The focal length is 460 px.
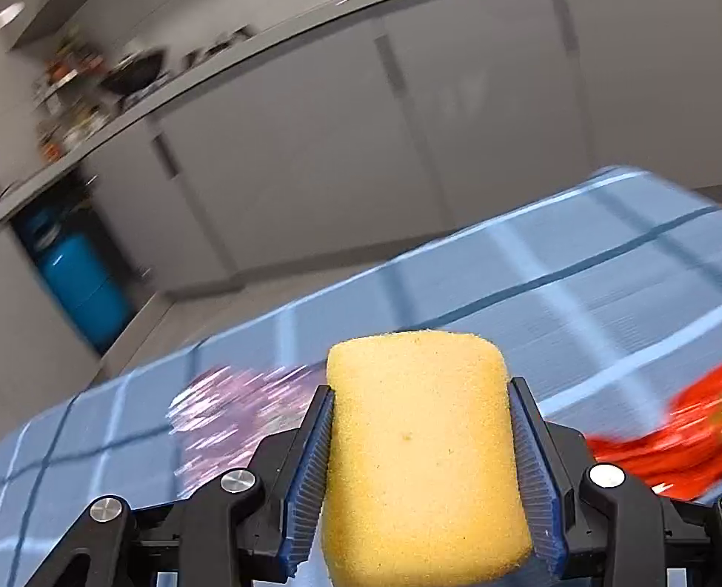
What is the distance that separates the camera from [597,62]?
0.86 metres

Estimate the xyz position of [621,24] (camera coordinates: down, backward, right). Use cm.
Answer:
(-61.0, -78.0, 57.0)

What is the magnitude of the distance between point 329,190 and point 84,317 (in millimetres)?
1125

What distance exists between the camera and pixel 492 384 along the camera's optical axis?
114mm

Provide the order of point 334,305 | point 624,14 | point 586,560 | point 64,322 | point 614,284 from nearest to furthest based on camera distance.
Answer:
point 586,560 < point 614,284 < point 334,305 < point 624,14 < point 64,322

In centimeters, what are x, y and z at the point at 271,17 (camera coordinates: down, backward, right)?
(-106.2, -153.5, -37.9)

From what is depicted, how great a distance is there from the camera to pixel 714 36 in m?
0.70

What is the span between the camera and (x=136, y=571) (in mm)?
63

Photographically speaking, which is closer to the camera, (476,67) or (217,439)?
(217,439)

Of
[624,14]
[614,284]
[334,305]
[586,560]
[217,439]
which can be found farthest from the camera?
[624,14]

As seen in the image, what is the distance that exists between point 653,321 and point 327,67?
3.444 feet

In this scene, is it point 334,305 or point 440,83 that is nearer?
point 334,305

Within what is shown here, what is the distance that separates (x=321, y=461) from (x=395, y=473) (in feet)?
0.06

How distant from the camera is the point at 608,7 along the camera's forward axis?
30.17 inches

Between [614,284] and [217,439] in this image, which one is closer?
[217,439]

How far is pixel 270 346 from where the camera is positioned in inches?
15.63

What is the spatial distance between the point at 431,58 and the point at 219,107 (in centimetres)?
63.4

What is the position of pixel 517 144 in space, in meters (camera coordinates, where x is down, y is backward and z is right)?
(-0.374, -1.062, 0.387)

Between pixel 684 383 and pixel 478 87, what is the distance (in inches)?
37.96

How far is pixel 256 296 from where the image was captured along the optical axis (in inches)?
63.74

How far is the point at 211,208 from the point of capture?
147.9cm

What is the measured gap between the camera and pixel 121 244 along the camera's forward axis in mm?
1742

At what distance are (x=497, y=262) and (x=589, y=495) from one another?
0.31 m
